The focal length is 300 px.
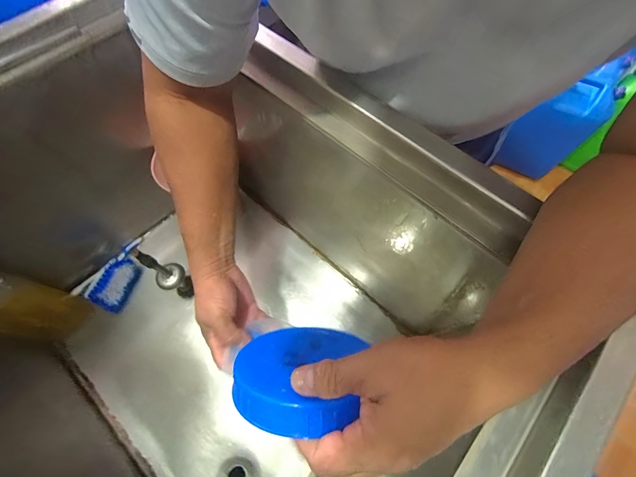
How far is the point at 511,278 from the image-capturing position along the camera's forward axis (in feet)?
0.69

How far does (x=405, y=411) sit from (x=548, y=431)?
0.398 ft

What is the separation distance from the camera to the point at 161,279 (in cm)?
56.2

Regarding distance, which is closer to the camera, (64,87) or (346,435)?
(346,435)

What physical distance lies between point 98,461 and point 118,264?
1.144 ft

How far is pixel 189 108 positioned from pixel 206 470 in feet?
1.92

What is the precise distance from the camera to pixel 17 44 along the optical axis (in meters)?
0.36

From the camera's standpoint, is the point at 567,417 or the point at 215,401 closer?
the point at 567,417

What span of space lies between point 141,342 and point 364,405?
1.952 ft

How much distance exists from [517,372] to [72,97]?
631 millimetres

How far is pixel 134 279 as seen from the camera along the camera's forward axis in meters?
0.64

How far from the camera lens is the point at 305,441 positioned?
188 mm

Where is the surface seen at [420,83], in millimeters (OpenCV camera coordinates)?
(105, -158, 303)

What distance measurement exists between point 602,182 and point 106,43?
1.910 ft

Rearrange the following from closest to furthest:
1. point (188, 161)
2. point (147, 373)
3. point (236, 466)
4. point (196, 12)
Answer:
point (196, 12) → point (188, 161) → point (236, 466) → point (147, 373)

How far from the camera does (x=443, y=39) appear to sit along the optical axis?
257 mm

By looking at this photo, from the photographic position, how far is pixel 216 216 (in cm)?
35.6

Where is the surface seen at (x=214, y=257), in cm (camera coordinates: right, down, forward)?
(-12.6, 2.3, 36.2)

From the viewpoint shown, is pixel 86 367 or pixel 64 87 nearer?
pixel 64 87

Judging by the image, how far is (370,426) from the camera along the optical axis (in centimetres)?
17.1

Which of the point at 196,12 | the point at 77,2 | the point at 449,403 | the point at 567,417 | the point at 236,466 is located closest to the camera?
the point at 449,403

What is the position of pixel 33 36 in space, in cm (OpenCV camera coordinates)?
(-35.3, -25.1, 36.8)

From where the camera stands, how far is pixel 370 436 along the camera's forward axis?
16.9 centimetres
